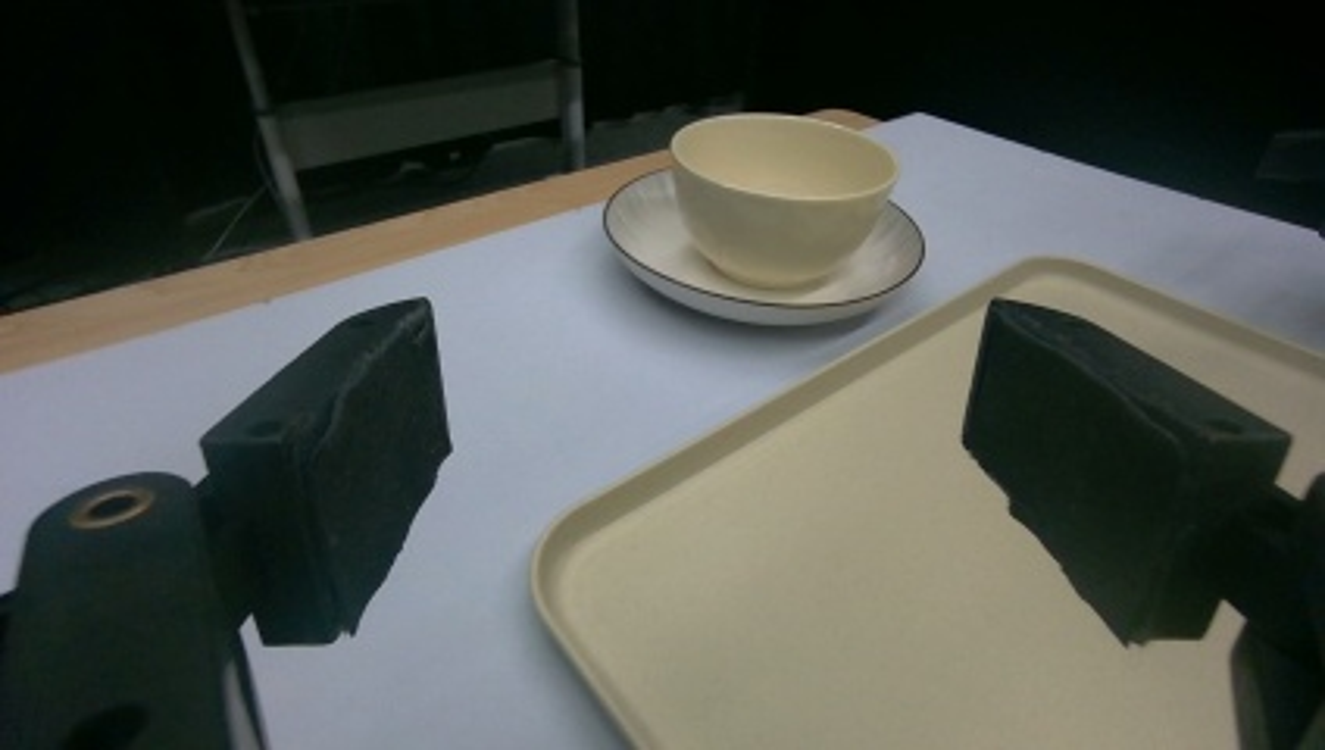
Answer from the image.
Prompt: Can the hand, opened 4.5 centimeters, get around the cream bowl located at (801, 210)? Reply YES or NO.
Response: NO

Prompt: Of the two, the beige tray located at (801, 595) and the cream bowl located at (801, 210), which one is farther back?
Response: the cream bowl

